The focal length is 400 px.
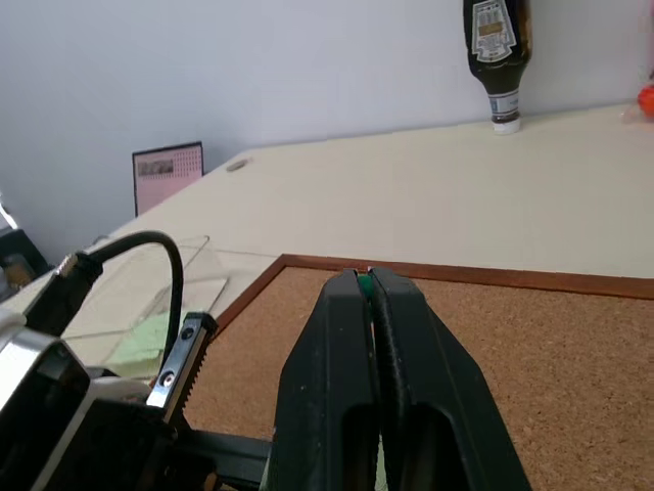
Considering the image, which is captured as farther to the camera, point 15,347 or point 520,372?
point 520,372

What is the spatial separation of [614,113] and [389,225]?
33.2cm

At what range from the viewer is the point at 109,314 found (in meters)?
0.461

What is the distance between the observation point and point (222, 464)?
140 mm

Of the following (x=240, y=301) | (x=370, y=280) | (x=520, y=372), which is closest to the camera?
(x=370, y=280)

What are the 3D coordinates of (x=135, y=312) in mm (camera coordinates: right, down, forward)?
(-209, 76, 447)

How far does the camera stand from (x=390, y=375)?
0.214 ft

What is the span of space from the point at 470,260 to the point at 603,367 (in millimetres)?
140

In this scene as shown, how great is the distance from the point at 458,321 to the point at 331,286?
208 millimetres

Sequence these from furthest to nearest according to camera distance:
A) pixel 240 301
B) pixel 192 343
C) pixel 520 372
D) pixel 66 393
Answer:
pixel 240 301, pixel 520 372, pixel 192 343, pixel 66 393

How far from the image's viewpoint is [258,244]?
0.493m

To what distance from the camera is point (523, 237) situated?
338 millimetres

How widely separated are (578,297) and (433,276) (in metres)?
0.098

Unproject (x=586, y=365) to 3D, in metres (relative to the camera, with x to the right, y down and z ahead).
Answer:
(0.140, 0.064, 0.211)

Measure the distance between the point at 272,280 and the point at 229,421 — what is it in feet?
0.519

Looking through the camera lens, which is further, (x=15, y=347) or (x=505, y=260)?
(x=505, y=260)

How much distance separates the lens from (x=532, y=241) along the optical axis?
0.330 meters

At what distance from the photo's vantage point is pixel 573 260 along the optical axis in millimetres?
296

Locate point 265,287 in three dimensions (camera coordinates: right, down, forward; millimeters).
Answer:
(-55, 41, 383)

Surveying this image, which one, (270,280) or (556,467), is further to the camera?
(270,280)

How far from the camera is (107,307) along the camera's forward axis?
47.8 cm

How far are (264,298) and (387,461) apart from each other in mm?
309

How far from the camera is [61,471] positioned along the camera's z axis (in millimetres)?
124
